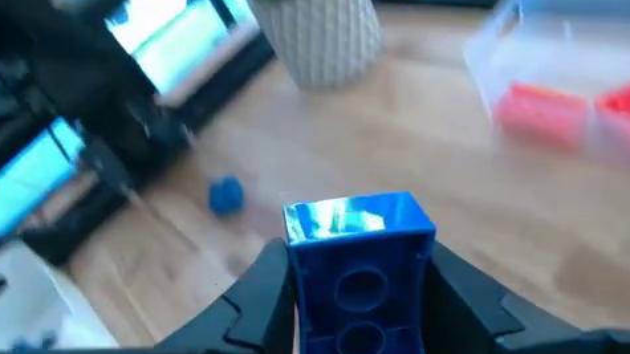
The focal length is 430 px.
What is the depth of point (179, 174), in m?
0.577
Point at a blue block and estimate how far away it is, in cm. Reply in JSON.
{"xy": [362, 236], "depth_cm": 8.7}
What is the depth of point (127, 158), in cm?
56.2
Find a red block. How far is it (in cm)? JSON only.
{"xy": [539, 113], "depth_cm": 36.7}
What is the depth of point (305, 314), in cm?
9.5
